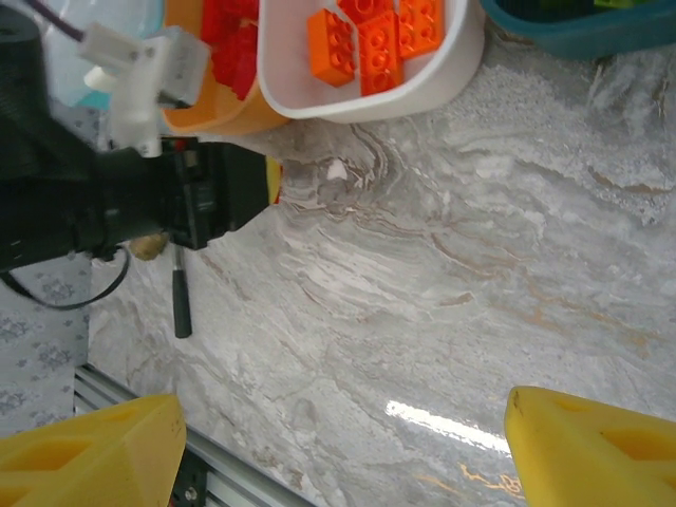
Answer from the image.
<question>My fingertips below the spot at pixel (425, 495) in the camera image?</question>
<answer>no</answer>
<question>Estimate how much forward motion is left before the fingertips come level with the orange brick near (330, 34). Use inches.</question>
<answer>11.2 inches</answer>
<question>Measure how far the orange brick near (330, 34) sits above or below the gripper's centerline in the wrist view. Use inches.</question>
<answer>up: 3.5 inches</answer>
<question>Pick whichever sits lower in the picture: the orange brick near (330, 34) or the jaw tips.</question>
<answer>the jaw tips</answer>
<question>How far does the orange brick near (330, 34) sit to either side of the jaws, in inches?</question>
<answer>left: 0.3 inches</answer>
